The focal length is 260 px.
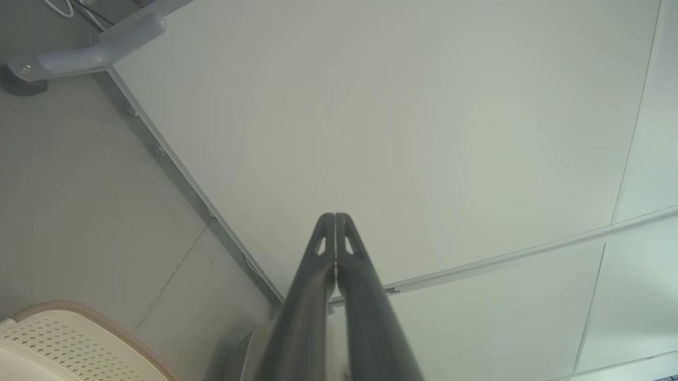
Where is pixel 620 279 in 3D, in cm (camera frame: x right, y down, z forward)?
(106.9, 29.2, 93.3)

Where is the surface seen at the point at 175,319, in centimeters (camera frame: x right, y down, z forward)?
(-40.3, 28.4, 61.0)

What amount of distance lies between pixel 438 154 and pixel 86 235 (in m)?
0.806

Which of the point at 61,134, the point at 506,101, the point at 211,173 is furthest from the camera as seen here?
the point at 211,173

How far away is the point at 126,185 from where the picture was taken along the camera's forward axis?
0.594m

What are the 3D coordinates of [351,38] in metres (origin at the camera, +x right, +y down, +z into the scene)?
(0.022, -0.346, 0.536)

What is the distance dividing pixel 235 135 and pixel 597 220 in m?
1.126

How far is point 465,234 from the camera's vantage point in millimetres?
840

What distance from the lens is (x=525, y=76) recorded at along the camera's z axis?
0.578 meters

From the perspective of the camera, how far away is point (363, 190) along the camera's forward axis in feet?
2.440

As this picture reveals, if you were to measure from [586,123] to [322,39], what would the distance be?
68.4cm

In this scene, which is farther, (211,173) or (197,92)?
(211,173)

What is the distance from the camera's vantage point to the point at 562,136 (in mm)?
652

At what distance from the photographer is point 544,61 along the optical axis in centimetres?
55.8

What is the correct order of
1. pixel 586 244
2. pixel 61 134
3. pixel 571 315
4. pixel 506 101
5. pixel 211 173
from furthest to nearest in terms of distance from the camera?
pixel 571 315
pixel 586 244
pixel 211 173
pixel 506 101
pixel 61 134

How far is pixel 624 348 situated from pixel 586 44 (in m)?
1.625

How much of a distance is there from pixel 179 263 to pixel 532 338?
4.874 ft

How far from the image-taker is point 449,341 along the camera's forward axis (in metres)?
1.167

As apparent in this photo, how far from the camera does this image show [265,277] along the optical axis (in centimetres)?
93.7

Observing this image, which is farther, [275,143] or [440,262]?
[440,262]

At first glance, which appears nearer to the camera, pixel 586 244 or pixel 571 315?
pixel 586 244

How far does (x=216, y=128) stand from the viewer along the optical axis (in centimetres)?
63.5

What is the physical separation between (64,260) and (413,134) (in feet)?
2.507
